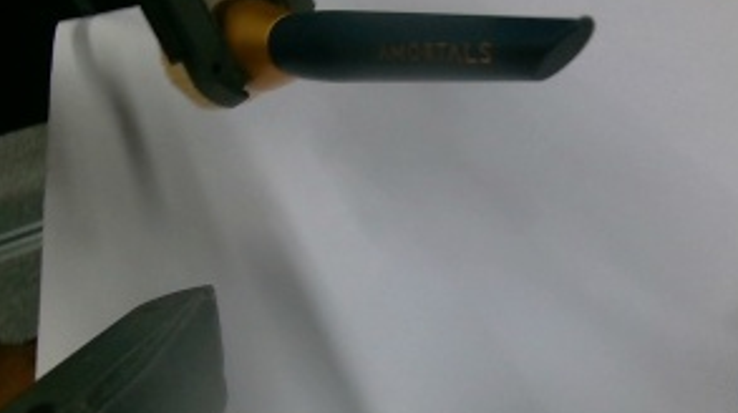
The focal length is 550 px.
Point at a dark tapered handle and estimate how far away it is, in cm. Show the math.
Pixel: (331, 46)
Opposite edges: (431, 16), (431, 79)
Size in the image = 79 - 16 = 63 px
Actual size: about 1.4 cm
Distance from the camera = focal length * actual size / size in the image = 550 * 1.4 / 63 = 12.2 cm
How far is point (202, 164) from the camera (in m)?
0.307
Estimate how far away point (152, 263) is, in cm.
26.1
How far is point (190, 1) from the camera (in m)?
0.155
